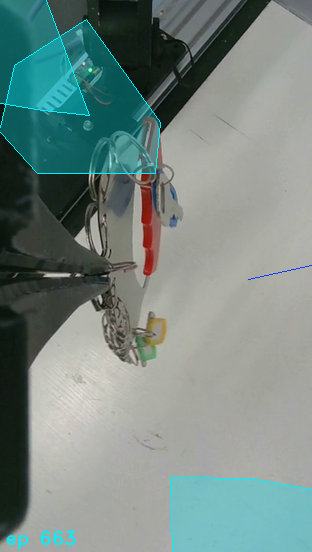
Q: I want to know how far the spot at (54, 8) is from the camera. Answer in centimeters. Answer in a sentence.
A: The spot at (54, 8) has a depth from the camera of 53.2 centimetres.
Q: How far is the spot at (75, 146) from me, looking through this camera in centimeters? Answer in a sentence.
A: The spot at (75, 146) has a depth from the camera of 49.7 centimetres.
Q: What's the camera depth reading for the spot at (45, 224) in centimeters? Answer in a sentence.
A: Seen from the camera, the spot at (45, 224) lies at a depth of 8.2 centimetres.
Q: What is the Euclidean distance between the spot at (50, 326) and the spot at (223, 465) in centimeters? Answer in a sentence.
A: The vector from the spot at (50, 326) to the spot at (223, 465) has a length of 42.7 centimetres.
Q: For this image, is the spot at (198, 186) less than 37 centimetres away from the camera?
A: no
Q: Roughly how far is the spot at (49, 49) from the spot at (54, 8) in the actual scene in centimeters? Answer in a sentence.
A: The segment joining the spot at (49, 49) and the spot at (54, 8) has a length of 6.7 centimetres.
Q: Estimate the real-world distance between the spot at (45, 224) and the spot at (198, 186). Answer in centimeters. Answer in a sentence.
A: The spot at (45, 224) and the spot at (198, 186) are 43.4 centimetres apart.
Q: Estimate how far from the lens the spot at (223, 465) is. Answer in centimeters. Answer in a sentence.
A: The z-distance from the camera to the spot at (223, 465) is 43.7 centimetres.
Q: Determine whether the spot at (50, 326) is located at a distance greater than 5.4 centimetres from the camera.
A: yes
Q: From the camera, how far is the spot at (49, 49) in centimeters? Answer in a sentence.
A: The distance between the lens and the spot at (49, 49) is 52.1 centimetres.
